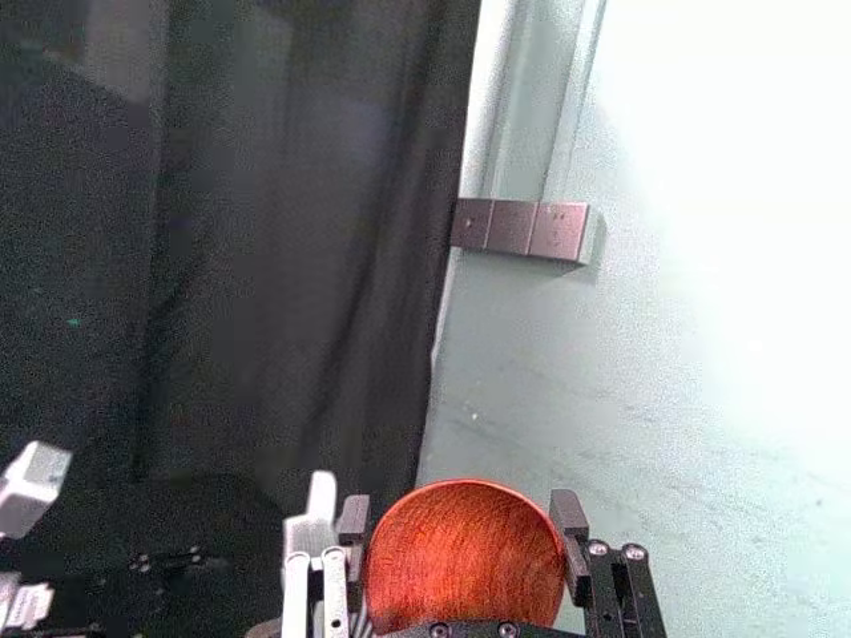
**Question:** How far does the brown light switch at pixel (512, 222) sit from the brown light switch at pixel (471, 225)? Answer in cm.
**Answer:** Estimated: 8.9 cm.

